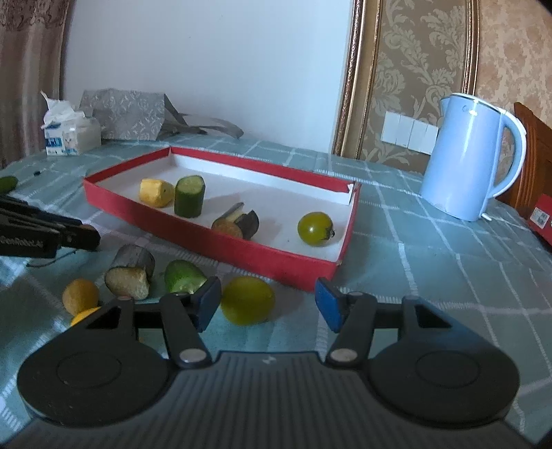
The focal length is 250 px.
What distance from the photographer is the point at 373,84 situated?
0.59 m

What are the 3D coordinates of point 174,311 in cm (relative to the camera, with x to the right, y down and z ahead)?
(-3.1, 3.1, 7.8)

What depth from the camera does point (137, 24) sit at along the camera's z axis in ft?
2.23

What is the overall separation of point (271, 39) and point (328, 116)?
0.31 metres

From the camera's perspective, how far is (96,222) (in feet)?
0.82

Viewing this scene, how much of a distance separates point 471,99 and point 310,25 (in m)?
0.54

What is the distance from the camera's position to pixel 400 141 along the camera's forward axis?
0.64 metres

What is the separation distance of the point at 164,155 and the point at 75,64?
1.01 metres

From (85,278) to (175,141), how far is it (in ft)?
1.51

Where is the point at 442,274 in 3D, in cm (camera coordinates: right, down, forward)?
(19.5, 6.2, 23.7)

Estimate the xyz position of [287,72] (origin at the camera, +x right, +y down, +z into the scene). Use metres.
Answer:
(0.061, -0.453, 0.704)

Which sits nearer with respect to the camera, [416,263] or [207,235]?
[207,235]

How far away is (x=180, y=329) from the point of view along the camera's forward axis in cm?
6.8

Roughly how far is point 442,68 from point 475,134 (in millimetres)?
353

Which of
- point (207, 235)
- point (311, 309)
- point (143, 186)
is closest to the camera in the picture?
point (311, 309)

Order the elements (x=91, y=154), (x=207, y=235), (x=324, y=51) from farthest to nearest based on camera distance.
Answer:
(x=324, y=51) > (x=91, y=154) > (x=207, y=235)

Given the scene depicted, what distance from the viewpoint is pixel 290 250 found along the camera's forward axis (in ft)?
0.81

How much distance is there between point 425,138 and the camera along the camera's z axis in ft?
2.04

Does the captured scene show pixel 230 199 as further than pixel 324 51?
No

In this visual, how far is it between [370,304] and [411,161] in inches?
28.46

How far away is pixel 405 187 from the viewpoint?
0.48 m

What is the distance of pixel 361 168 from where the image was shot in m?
0.55

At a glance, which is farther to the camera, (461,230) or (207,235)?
(461,230)
